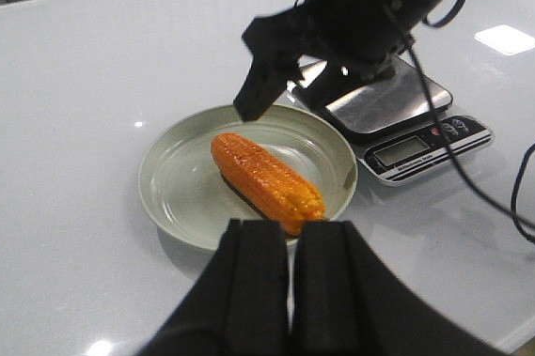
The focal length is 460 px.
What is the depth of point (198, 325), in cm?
7.6
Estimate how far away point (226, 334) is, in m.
0.076
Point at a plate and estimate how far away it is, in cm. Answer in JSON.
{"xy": [175, 184], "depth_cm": 42.7}
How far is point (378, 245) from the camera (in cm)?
39.2
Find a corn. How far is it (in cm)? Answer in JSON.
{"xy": [266, 182], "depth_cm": 38.2}
